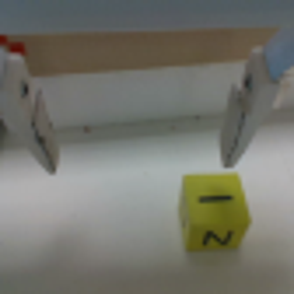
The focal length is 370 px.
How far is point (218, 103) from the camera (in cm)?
27.6
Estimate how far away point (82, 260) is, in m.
0.218
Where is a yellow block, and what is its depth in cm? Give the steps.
Pixel: (215, 208)
Endpoints: (212, 178), (217, 247)
Span in the image = sqrt((217 - 212)^2 + (247 - 178)^2) = 69 px
Physical span ≈ 4.1 cm
Distance from the camera = focal length * physical span / span in the image = 370 * 4.1 / 69 = 22.0 cm
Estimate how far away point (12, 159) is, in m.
0.258
